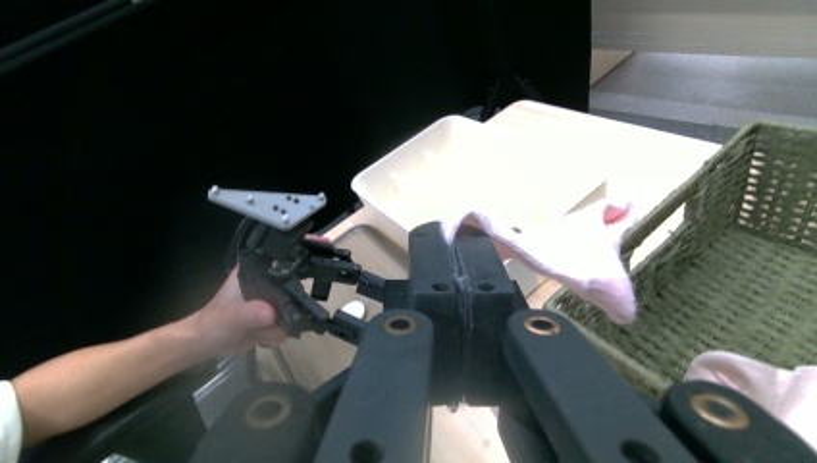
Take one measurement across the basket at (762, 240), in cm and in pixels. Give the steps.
True size ~ 15.8 cm
Edges: (666, 200), (810, 362)
Size in pixels = sqrt((810 - 666)**2 + (362 - 200)**2) = 217 px
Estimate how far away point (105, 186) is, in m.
1.161
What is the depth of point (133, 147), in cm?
115.8
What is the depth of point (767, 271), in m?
0.369
